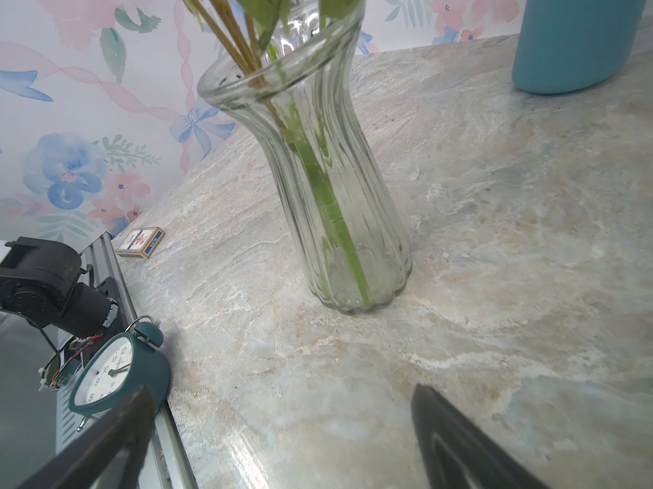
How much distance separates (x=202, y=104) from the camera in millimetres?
656

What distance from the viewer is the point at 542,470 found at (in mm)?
183

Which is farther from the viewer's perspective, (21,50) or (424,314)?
(21,50)

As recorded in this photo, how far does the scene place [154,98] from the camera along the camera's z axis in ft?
1.881

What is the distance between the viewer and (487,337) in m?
0.233

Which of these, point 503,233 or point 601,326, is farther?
point 503,233

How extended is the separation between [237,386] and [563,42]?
477mm

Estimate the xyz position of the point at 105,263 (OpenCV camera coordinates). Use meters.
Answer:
(-0.455, 0.037, 0.501)

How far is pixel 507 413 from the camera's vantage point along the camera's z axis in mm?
202

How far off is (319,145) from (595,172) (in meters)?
0.280

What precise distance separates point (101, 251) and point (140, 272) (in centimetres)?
20.3

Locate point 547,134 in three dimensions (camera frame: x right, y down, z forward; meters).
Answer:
(0.234, -0.112, 0.341)

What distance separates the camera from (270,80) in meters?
0.118

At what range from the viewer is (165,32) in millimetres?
550

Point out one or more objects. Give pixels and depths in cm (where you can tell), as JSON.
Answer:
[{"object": "clear glass vase", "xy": [319, 169]}, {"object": "small card box", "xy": [140, 241], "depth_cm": 46.8}]

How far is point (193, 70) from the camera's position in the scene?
0.614 metres

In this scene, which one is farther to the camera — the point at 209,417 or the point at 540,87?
the point at 540,87

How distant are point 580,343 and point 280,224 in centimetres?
31.1
